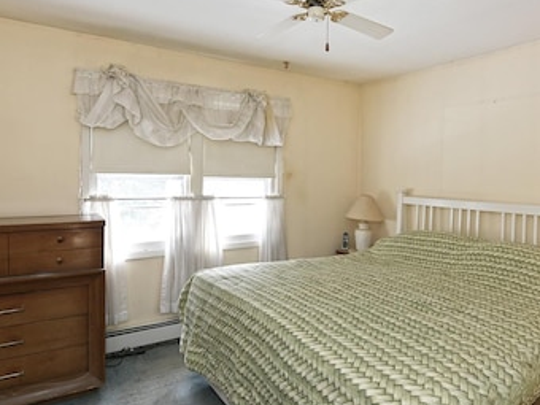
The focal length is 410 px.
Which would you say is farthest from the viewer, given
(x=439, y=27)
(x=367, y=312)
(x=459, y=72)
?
(x=459, y=72)

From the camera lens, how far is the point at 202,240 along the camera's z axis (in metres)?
3.70

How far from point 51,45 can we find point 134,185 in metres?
1.15

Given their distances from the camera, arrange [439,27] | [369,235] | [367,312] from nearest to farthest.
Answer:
1. [367,312]
2. [439,27]
3. [369,235]

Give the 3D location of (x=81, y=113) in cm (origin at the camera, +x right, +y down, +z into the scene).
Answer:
(-135, -67, 322)

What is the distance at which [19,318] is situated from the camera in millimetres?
2697

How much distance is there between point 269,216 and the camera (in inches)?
156

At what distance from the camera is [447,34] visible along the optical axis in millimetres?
2685

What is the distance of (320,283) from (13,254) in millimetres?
1795

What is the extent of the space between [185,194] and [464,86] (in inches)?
101

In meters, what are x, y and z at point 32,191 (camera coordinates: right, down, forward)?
(-1.62, -0.09, 3.16)

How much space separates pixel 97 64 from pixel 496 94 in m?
3.10

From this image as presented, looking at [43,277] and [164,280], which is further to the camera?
[164,280]

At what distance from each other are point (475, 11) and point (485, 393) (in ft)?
7.00

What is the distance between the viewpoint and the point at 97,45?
3259mm

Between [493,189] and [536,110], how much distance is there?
69 cm

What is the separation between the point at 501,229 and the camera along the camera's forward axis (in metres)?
2.95

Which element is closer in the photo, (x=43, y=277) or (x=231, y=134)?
(x=43, y=277)

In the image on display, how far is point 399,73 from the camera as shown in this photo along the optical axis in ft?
12.6

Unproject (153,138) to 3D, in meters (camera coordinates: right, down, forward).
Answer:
(-0.90, -0.52, 3.44)

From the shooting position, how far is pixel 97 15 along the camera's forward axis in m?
2.80

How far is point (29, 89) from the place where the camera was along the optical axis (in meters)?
3.11

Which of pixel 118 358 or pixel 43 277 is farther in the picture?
pixel 118 358
